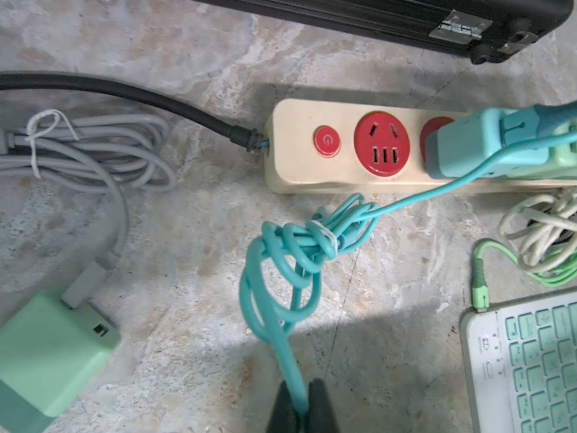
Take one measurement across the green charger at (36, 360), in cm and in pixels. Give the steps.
Real span: about 4.1 cm
Opposite edges: (1, 328), (76, 396)
Span in the image = sqrt((76 - 1)^2 + (396 - 328)^2) = 101 px
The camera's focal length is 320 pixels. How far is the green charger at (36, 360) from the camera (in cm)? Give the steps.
Depth = focal length * real span / span in the image = 320 * 4.1 / 101 = 13.0 cm
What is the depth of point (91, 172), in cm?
16.8
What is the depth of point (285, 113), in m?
0.18
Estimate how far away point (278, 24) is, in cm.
21.4
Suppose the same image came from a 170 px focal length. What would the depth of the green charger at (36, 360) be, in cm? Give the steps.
Depth = focal length * real span / span in the image = 170 * 4.1 / 101 = 6.9 cm
